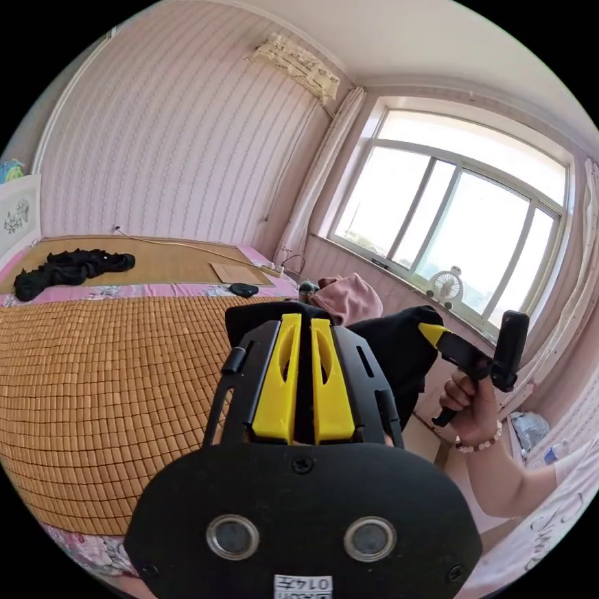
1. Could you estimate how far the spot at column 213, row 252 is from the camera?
about 152 cm
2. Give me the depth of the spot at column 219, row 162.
about 147 cm
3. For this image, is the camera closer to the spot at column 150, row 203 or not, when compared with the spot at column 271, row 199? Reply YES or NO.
YES
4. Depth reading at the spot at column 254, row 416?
about 6 cm
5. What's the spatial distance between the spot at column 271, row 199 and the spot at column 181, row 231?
about 102 cm
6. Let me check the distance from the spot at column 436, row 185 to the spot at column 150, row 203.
about 255 cm
